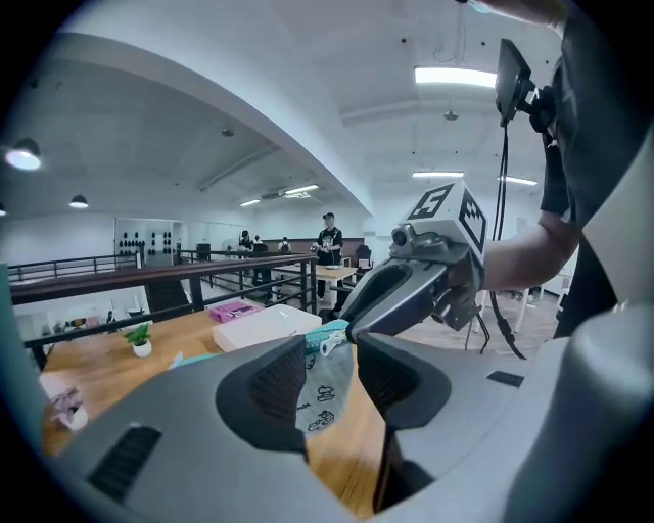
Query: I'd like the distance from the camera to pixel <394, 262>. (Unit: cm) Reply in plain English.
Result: It's 17 centimeters away.
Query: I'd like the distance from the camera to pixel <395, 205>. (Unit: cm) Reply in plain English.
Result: It's 439 centimeters away.
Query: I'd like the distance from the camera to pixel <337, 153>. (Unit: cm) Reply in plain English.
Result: It's 220 centimeters away.
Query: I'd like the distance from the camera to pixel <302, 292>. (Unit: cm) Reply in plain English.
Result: It's 176 centimeters away.
